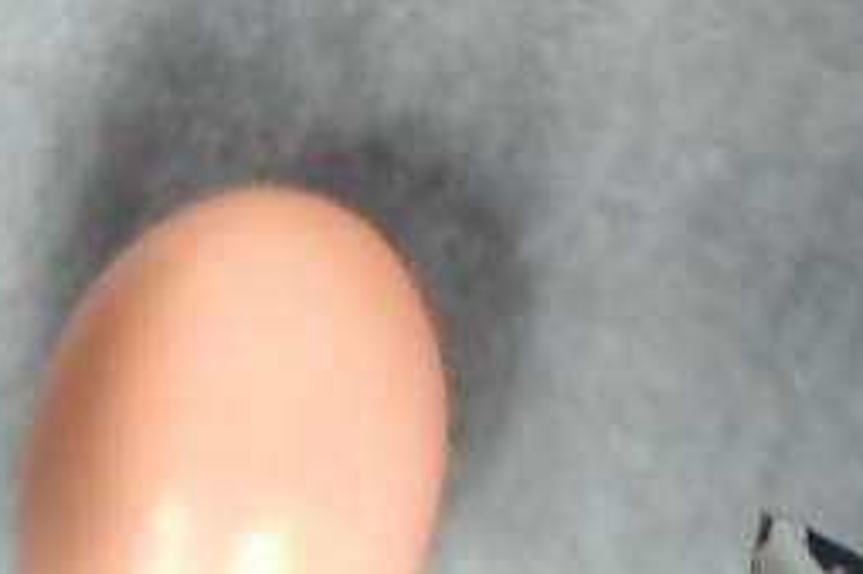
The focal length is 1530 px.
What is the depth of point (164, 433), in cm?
15.0
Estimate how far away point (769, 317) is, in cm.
17.5
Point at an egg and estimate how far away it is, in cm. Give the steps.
Pixel: (232, 477)
Edge pixels: (18, 480), (443, 480)
Apparent span = 443 − 18 = 425 px
Actual span ≈ 4.4 cm
Depth = focal length × actual span / apparent span = 1530 × 4.4 / 425 = 15.8 cm
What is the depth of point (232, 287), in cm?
15.2
